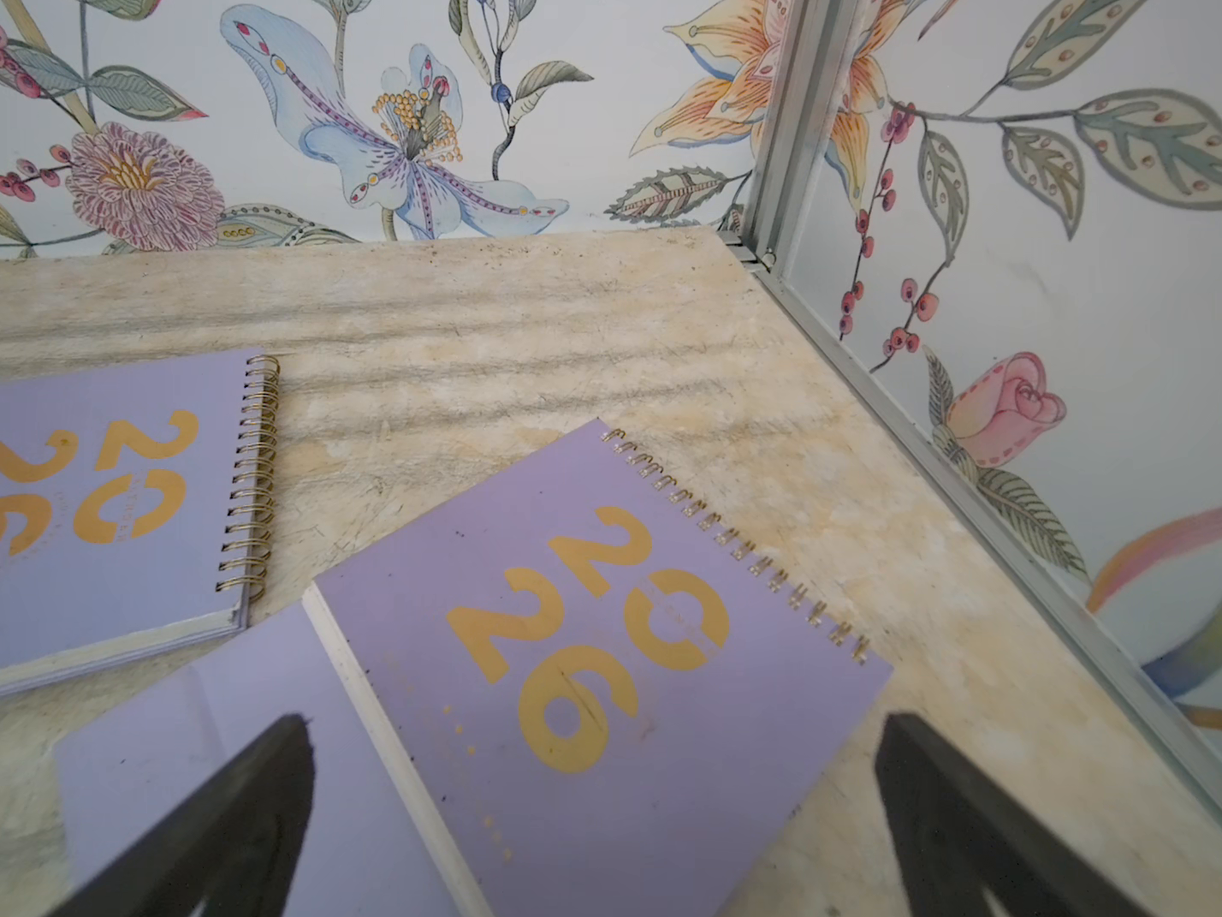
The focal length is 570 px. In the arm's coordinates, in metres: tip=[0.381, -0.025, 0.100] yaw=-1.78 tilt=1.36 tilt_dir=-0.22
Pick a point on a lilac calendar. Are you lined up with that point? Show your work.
Lilac calendar: pixel (593, 632)
Where the gripper would land if it went straight down: (580, 909)
Error right in the picture ≈ 0.003 m
Error up in the picture ≈ 0.073 m
Picture right, in the arm's axes = (cos(yaw), sin(yaw)) = (cos(-1.78), sin(-1.78)) = (-0.208, -0.978)
Picture up, in the arm's axes = (-sin(yaw), cos(yaw)) = (0.978, -0.208)
Move = error right × picture right + error up × picture up = 0.003 × (-0.208, -0.978) + 0.073 × (0.978, -0.208) = (0.071, -0.018) m
Goal = tip + move = (0.381, -0.025) + (0.071, -0.018) = (0.452, -0.043) m
Length of the move = √(0.071² + (-0.018)²) = 0.073 m
Lined up (within 0.02 m)? 0.073 ≥ 0.02, so no
